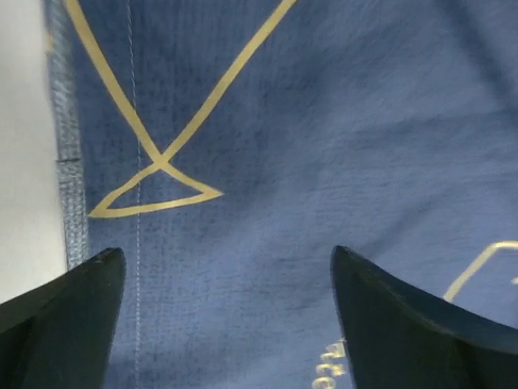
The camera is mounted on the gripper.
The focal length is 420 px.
Tell me if the tool tip is pointed at the blue cloth at pixel column 386, row 128 with no more than 2 in of miss. Write 1 for yes and 0 for no. -> 0
How far must I push the gripper forward so the fingertips line up with the blue cloth at pixel column 386, row 128, in inches? No need to be exact. Use a full sentence. -> The blue cloth at pixel column 386, row 128 lies ahead of the gripper tips, along the gripper axis, by 2 in.
